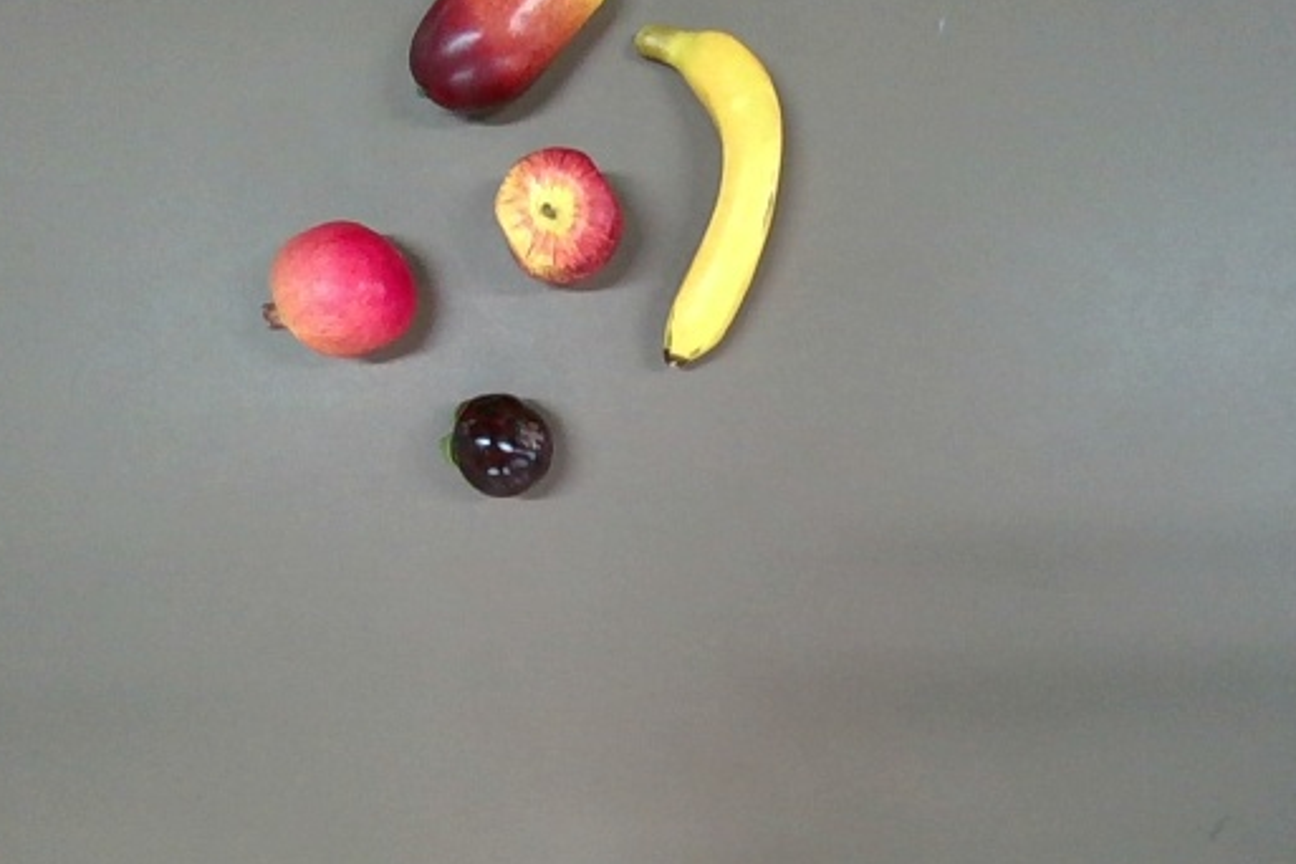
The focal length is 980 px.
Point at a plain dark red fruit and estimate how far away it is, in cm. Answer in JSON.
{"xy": [496, 445], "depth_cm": 56.5}
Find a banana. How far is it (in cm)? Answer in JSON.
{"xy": [721, 72], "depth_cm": 53.9}
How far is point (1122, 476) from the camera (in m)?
0.598
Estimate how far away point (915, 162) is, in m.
0.575
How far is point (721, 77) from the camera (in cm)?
53.9
